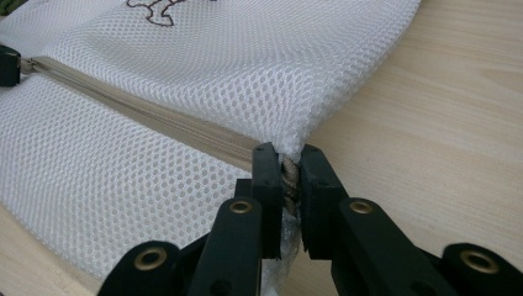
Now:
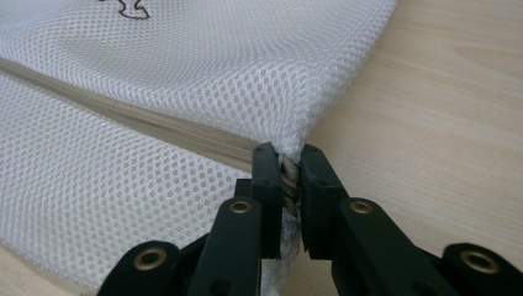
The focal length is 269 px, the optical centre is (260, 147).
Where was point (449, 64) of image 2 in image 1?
[473, 85]
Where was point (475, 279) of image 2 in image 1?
on the gripper
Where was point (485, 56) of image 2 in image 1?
[509, 78]
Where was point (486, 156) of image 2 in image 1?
[513, 178]
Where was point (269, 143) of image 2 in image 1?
moved
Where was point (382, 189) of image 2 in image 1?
[408, 208]
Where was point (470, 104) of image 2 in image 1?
[495, 125]
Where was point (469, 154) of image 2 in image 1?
[495, 176]
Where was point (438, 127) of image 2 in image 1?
[463, 148]
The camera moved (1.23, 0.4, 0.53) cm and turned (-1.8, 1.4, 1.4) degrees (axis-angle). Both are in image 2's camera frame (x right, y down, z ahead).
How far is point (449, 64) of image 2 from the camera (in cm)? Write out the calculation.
Same point in image 1: (473, 85)
Lens distortion: small
Without the rotation = (473, 85) rotated by (1.8, -1.4, -1.4) degrees = (462, 72)
Disparity in x = 462 - 449 = 13 px
Pixels from centre = 462 - 260 = 202 px
Depth = (focal length * move right - pixels from centre * move ahead) / disparity = (269 * 1.23 - 202 * 0.53) / 13 = (330.87 - 107.06) / 13 = 223.81 / 13 = 17.2 cm
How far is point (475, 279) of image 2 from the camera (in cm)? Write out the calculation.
Same point in image 1: it moves with the camera, so can't triangulate
Estimated depth ≈ 4.9 cm
